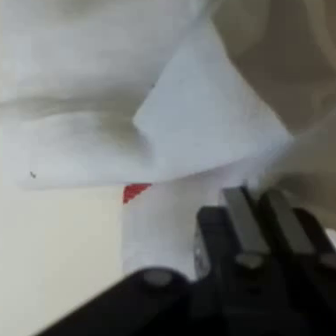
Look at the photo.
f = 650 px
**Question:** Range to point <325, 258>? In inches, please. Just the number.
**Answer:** 5.3

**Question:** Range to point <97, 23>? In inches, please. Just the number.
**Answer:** 10.0

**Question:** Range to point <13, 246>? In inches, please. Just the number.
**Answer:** 12.8

